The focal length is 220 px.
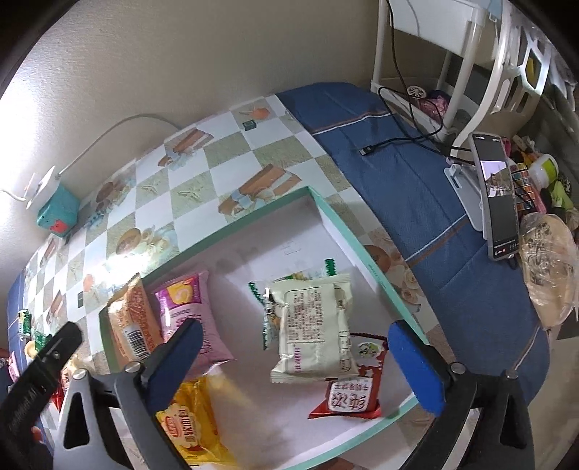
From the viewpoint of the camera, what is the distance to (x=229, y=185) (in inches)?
10.49

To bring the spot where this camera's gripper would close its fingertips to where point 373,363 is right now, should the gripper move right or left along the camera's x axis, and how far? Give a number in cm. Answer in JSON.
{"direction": "right", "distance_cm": 6.2}

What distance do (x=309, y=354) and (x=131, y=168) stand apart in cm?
41.9

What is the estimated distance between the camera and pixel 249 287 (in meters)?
0.21

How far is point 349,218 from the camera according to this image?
0.777ft

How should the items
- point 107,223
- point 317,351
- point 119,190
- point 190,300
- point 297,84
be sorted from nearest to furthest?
point 317,351
point 190,300
point 107,223
point 119,190
point 297,84

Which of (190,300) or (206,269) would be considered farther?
(206,269)

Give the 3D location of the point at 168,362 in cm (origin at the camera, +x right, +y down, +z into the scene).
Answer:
(-4.9, 4.2, 7.0)

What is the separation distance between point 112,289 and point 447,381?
13.51 inches

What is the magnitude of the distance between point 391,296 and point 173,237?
0.25 meters

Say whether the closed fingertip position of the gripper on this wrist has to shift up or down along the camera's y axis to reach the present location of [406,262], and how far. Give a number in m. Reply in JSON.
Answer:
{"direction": "up", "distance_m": 0.028}

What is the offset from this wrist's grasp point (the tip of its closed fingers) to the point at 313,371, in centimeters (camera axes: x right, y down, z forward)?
(1.4, 4.7, 1.5)

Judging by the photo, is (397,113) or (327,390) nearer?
(327,390)

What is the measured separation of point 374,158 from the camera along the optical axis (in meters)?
0.27

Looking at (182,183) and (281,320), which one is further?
(182,183)

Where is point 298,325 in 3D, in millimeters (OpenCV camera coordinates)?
(4, 51, 157)

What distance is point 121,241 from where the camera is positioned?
0.25 meters

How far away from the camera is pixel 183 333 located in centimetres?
8.7

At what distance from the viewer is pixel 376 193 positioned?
0.816ft

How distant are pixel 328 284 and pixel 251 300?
0.08 m

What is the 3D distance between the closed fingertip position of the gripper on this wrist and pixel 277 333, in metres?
0.06

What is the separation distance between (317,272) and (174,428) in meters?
0.20

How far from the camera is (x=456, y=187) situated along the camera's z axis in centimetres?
24.6

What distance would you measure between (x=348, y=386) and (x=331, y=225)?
15.2cm

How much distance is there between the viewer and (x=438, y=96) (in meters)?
0.37

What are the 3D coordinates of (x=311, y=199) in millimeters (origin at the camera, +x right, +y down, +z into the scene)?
(19, -59, 229)

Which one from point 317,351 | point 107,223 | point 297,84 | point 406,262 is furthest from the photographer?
point 297,84
